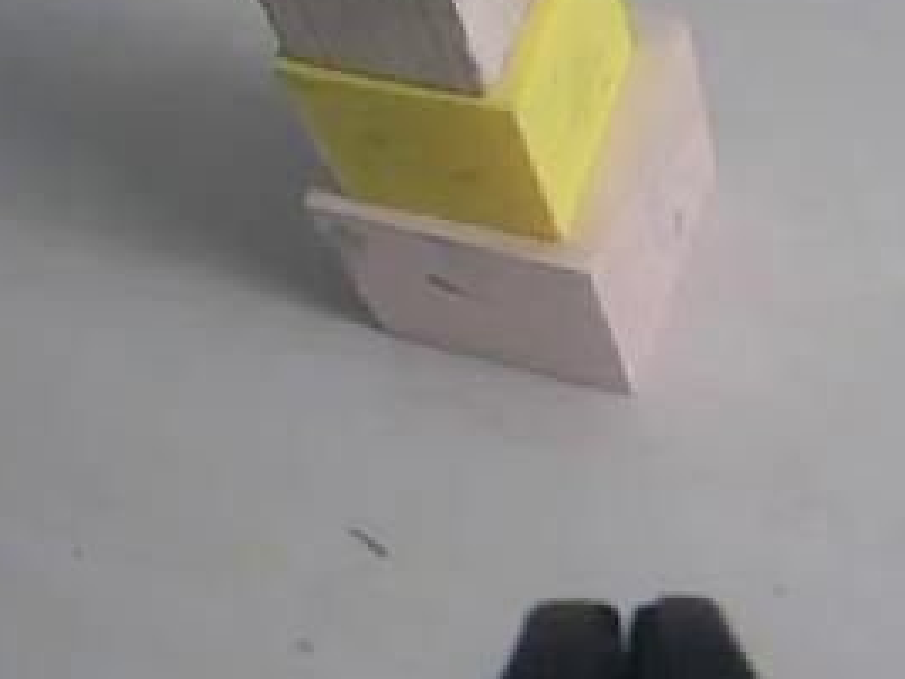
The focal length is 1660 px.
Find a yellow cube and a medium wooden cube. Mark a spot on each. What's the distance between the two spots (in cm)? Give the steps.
Yellow cube: pixel (501, 160), depth ~ 38.0 cm
Medium wooden cube: pixel (352, 5), depth ~ 34.2 cm
Gap across the image ~ 4.1 cm
Depth gap = 38.0 - 34.2 = 3.8 cm
Distance = sqrt(gap across the image**2 + depth gap**2) = sqrt(4.1**2 + 3.8**2) = 5.6 cm
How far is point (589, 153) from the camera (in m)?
0.41
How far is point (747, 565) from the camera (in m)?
0.45
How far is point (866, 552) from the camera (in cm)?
44.2
